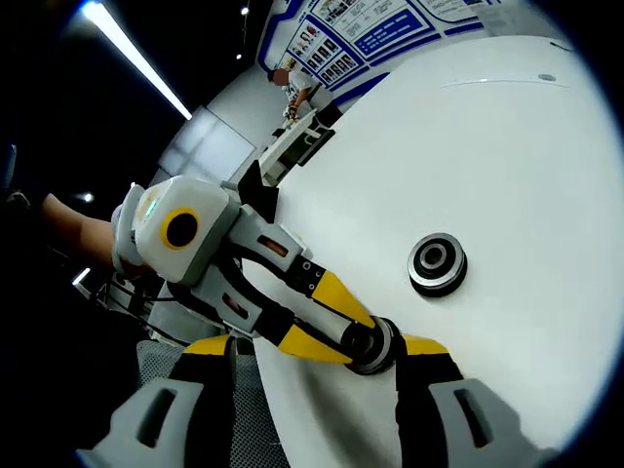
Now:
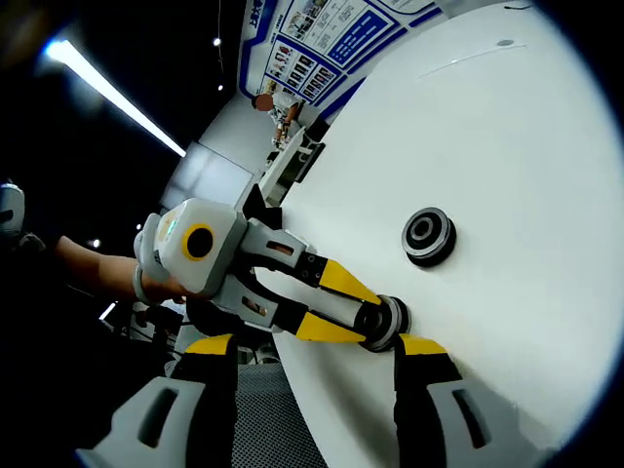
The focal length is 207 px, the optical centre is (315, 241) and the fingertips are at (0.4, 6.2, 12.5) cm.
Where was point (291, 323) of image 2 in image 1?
[274, 333]
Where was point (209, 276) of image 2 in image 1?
[188, 267]
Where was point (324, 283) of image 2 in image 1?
[316, 296]
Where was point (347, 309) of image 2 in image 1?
[336, 324]
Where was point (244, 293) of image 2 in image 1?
[226, 290]
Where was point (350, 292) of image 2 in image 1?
[343, 310]
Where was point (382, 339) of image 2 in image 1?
[372, 363]
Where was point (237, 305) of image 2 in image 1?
[217, 301]
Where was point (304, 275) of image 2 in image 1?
[296, 282]
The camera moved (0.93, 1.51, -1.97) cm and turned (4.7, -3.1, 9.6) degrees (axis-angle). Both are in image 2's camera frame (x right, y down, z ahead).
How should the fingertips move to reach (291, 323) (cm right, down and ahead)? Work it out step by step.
Match in image 1: (274, 333)
Lens distortion: too large to triangulate
Estimated depth ~ 13.8 cm
Right of the camera ~ -1.8 cm
Down from the camera ~ 5.8 cm
From the fingertips = (right, down, depth) - fingertips = (-1.8, 5.8, 13.8) - (0.4, 6.2, 12.5) = (-2.2, -0.4, 1.3) cm
Between the fingers? maybe
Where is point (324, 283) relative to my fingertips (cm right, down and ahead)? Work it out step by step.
Match in image 1: (316, 296)
Lens distortion: small
Corrected for the turn = (316, 296) rotated by (-4.7, 3.1, -9.6) degrees = (338, 313)
Shift in y = 313 - 283 = 30 px
Pixels from centre = 313 - 241 = 72 px
Depth = (focal length * move down - pixels from centre * move ahead) / shift = (207 * 1.51 - 72 * (-1.97)) / 30 = (312.57 - (-141.84)) / 30 = 454.41 / 30 = 15.1 cm
Right of the camera = (x - centre x) * depth / focal length = (324 - 315) * 15.1 / 207 = 0.7 cm
Down from the camera = (y - centre y) * depth / focal length = (283 - 241) * 15.1 / 207 = 3.1 cm
From the fingertips = (right, down, depth) - fingertips = (0.7, 3.1, 15.1) - (0.4, 6.2, 12.5) = (0.3, -3.1, 2.6) cm
Between the fingers? no
